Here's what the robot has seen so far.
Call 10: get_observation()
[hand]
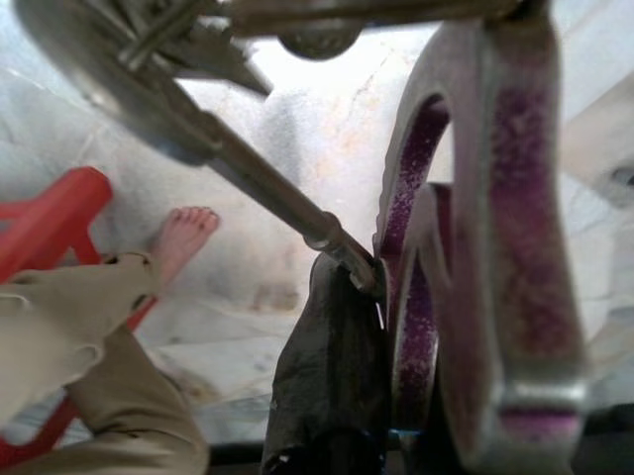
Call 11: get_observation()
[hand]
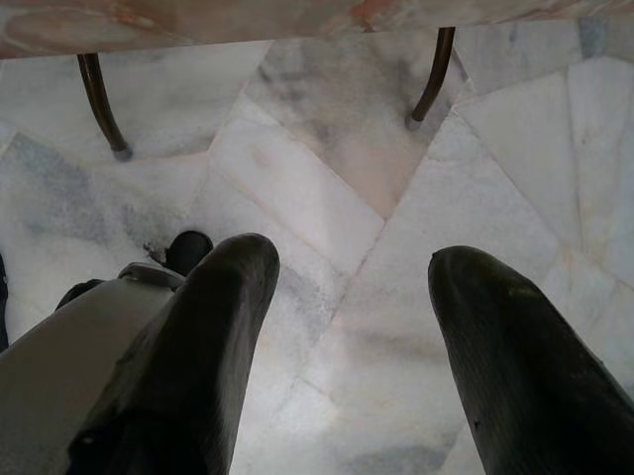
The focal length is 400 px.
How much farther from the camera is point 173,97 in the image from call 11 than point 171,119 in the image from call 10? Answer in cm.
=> 54 cm.
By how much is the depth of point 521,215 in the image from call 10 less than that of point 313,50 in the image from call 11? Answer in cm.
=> 58 cm.
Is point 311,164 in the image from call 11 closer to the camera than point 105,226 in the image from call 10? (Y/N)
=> Y.
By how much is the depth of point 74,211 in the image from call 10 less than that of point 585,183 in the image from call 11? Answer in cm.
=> 12 cm.
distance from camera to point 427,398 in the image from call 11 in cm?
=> 69 cm.
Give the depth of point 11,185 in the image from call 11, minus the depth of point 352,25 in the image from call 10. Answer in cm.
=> 51 cm.
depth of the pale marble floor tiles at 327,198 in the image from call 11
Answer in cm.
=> 64 cm.
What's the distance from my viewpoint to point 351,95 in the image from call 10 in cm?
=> 60 cm.
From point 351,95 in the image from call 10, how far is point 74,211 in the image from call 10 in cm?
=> 47 cm.
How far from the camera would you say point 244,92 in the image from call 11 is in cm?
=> 61 cm.
